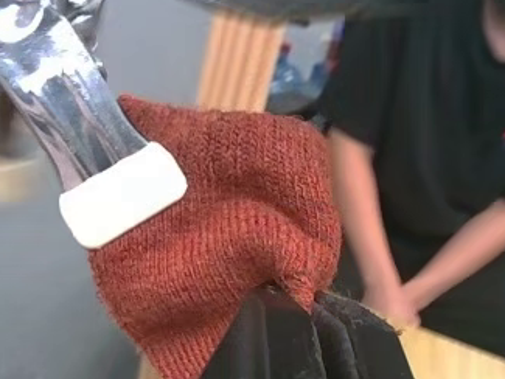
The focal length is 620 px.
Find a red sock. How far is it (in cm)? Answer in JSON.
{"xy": [254, 222], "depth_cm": 10.1}
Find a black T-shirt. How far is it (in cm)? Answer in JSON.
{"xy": [468, 129], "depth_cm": 86.6}
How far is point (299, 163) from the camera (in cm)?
10.7
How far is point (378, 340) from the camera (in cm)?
8.0
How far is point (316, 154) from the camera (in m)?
0.111
